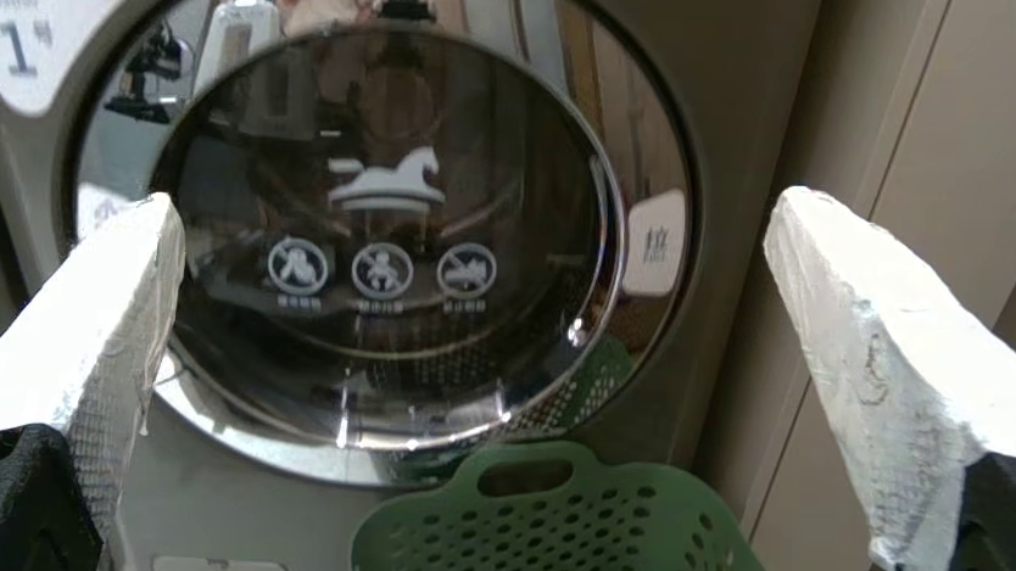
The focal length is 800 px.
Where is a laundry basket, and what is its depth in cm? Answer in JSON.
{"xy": [541, 518], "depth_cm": 86.0}
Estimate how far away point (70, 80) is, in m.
0.61
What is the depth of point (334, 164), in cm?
65.9
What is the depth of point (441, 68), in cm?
61.5
